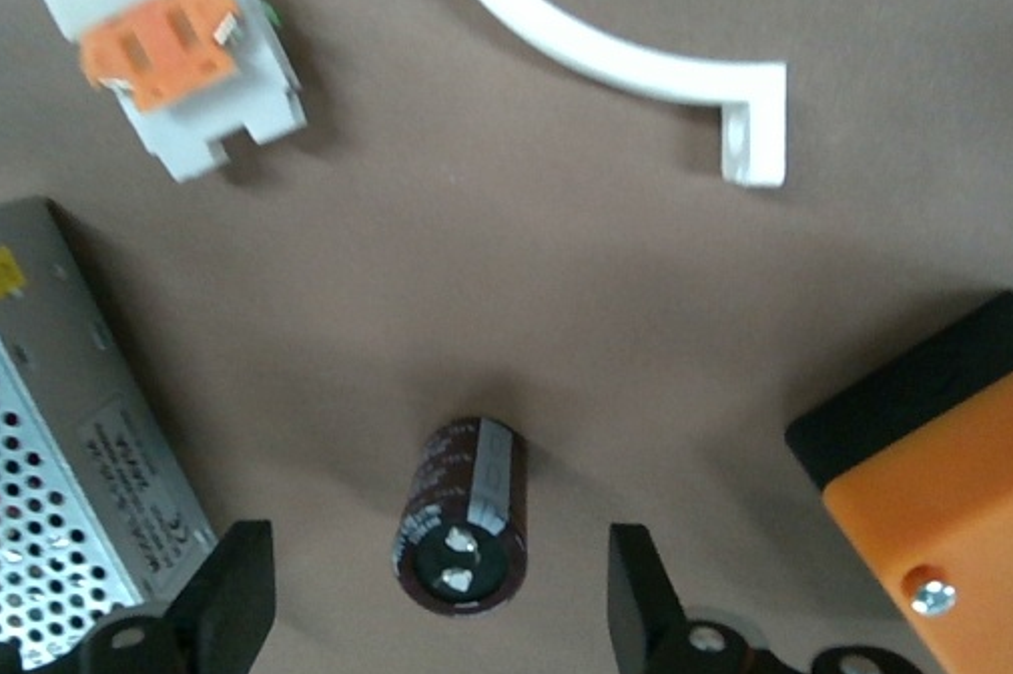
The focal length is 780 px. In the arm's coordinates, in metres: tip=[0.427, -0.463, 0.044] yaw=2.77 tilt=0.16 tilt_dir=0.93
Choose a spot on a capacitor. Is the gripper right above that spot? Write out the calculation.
Capacitor: at (462, 536)
Going straight down, the gripper lands at: (439, 579)
Offset right in the image: about 0.005 m
Offset up in the image: about 0.011 m
Image right, in the arm's axes = (cos(yaw), sin(yaw)) = (cos(2.77), sin(2.77)) = (-0.932, 0.363)
Image up, in the arm's axes = (-sin(yaw), cos(yaw)) = (-0.363, -0.932)
Move = offset right * image right + offset up * image up = 0.005 * (-0.932, 0.363) + 0.011 * (-0.363, -0.932) = (-0.009, -0.008) m
Goal = tip + move = (0.427, -0.463) + (-0.009, -0.008) = (0.418, -0.471) m
Distance to move = sqrt((-0.009)^2 + (-0.008)^2) = 0.012 m
Lined up (within 0.02 m)? 0.012 < 0.02, so yes
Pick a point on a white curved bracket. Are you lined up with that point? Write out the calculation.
White curved bracket: at (747, 91)
Going straight down, the gripper lands at: (439, 579)
Offset right in the image: about 0.064 m
Offset up in the image: about 0.101 m
Image right, in the arm's axes = (cos(yaw), sin(yaw)) = (cos(2.77), sin(2.77)) = (-0.932, 0.363)
Image up, in the arm's axes = (-sin(yaw), cos(yaw)) = (-0.363, -0.932)
Move = offset right * image right + offset up * image up = 0.064 * (-0.932, 0.363) + 0.101 * (-0.363, -0.932) = (-0.096, -0.071) m
Goal = tip + move = (0.427, -0.463) + (-0.096, -0.071) = (0.331, -0.534) m
Distance to move = sqrt((-0.096)^2 + (-0.071)^2) = 0.119 m
Lined up (within 0.02 m)? 0.119 >= 0.02, so no
